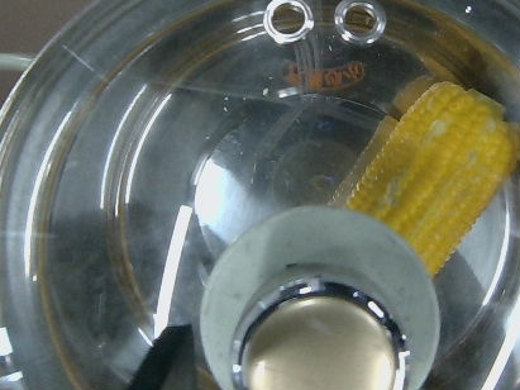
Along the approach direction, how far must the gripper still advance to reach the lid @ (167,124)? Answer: 10.4 cm
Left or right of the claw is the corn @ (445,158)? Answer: Right
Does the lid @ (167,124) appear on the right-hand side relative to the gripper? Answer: No
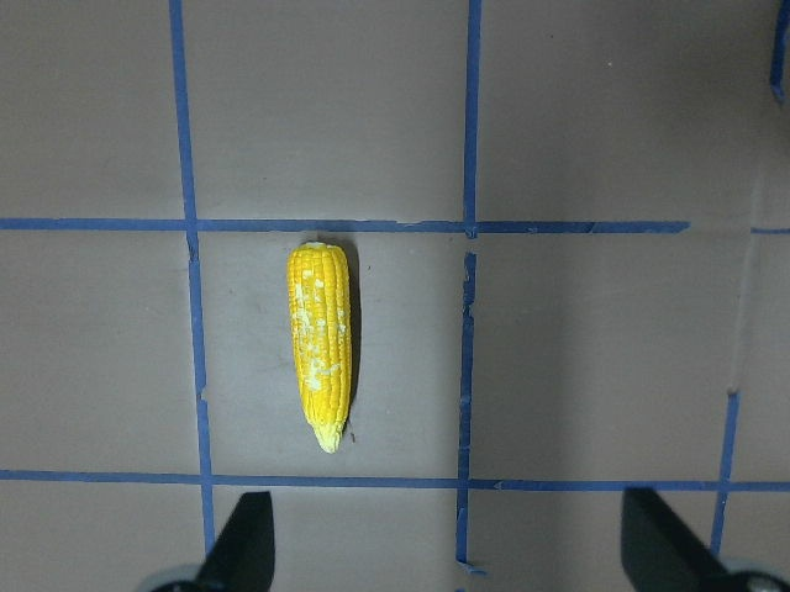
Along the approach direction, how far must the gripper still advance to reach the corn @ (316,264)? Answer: 30.4 cm
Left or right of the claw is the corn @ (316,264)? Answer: Left
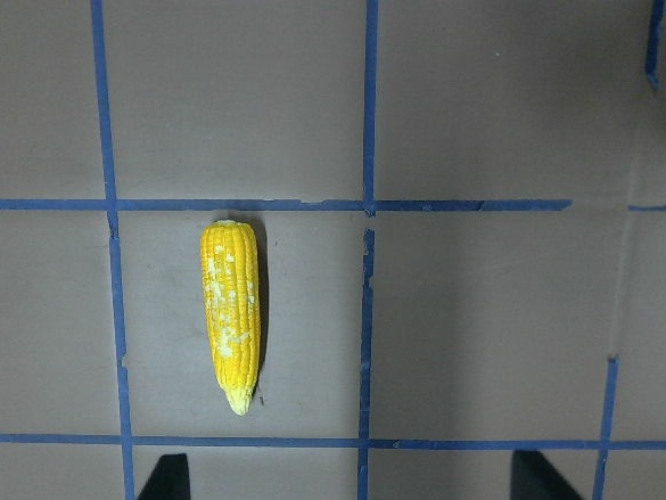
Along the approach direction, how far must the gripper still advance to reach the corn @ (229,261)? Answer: 30.1 cm
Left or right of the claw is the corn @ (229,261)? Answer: Left
